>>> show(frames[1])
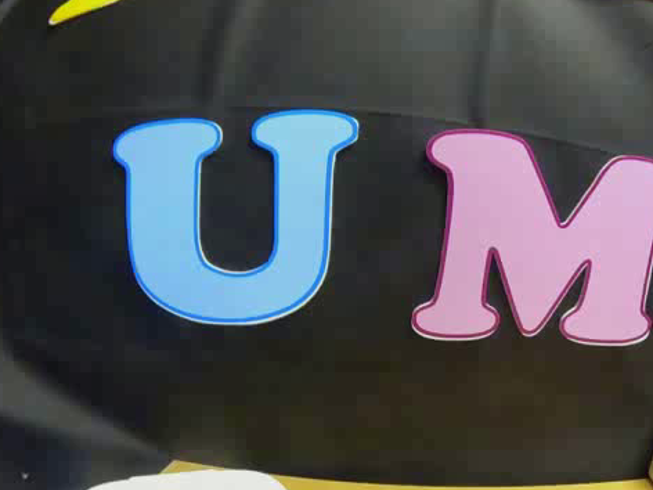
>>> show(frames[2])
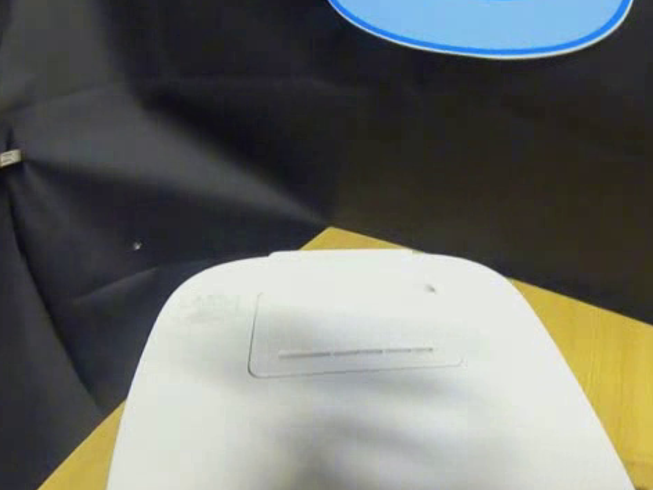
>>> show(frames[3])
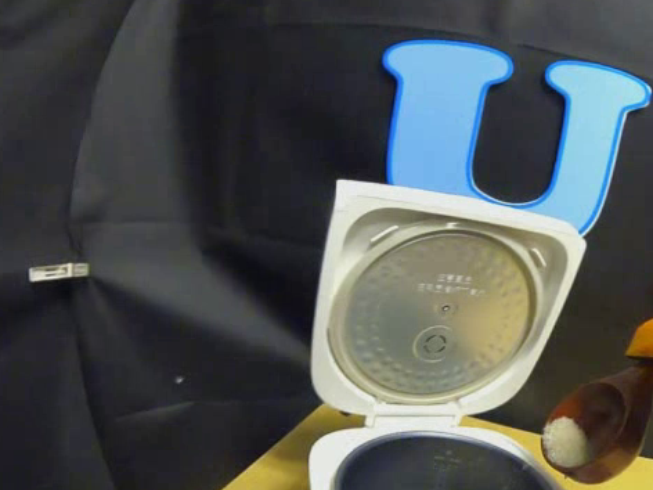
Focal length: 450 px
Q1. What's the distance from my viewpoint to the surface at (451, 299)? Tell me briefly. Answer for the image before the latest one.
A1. Approximately 25.5 cm.

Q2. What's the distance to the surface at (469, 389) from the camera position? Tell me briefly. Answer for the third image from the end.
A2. Close to 56.8 cm.

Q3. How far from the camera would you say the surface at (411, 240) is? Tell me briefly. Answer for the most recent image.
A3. It's about 34.4 cm away.

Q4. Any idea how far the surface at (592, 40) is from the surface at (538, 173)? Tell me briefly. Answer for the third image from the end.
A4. Best guess: 23.9 cm.

